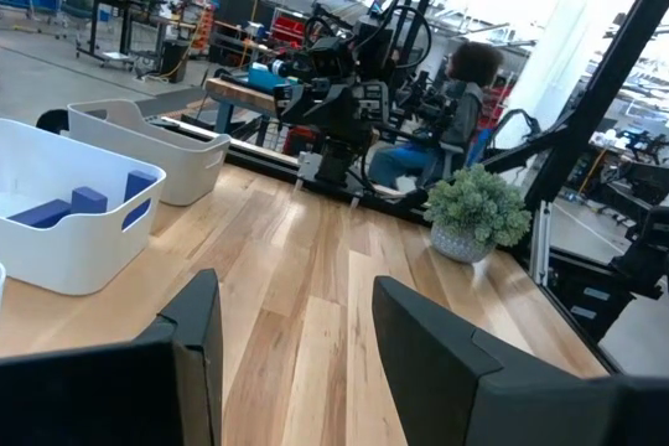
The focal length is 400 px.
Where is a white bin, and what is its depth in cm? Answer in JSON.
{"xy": [120, 131], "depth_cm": 50.2}
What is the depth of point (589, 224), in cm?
371.9
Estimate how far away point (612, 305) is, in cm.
74.9
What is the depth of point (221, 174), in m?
0.698
